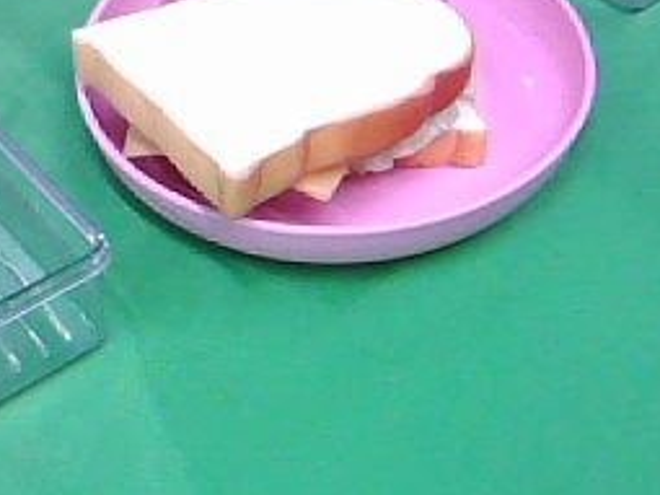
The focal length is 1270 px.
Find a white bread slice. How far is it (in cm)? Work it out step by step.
Pixel: (278, 79)
Edge pixels: (134, 128), (470, 32)
Size in pixels = sqrt((470 - 134)^2 + (128 - 32)^2) = 349 px
Physical size ≈ 13.8 cm
Depth = focal length * physical size / size in pixels = 1270 * 13.8 / 349 = 50.2 cm
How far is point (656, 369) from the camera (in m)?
0.455
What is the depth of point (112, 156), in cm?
48.8
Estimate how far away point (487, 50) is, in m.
0.554
